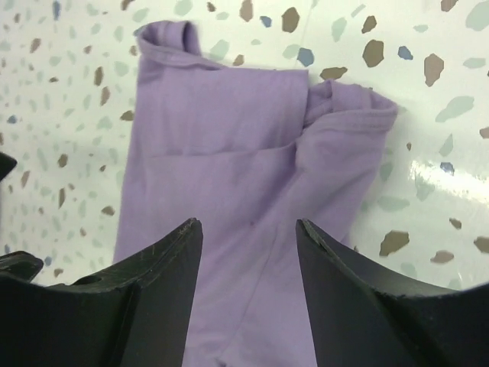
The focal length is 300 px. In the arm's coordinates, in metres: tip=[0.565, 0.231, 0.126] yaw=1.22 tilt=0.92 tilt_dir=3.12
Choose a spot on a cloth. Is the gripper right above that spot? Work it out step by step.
Cloth: at (245, 151)
Going straight down, the gripper lands at: (290, 210)
Error right in the image ~ -0.039 m
Error up in the image ~ 0.046 m
Image right, in the arm's axes = (cos(yaw), sin(yaw)) = (cos(1.22), sin(1.22)) = (0.344, 0.939)
Image up, in the arm's axes = (-sin(yaw), cos(yaw)) = (-0.939, 0.344)
Move = error right * image right + error up * image up = -0.039 * (0.344, 0.939) + 0.046 * (-0.939, 0.344) = (-0.057, -0.021) m
Goal = tip + move = (0.565, 0.231) + (-0.057, -0.021) = (0.508, 0.210) m
Distance to move = sqrt((-0.057)**2 + (-0.021)**2) = 0.061 m
Lined up (within 0.02 m)? 0.061 >= 0.02, so no
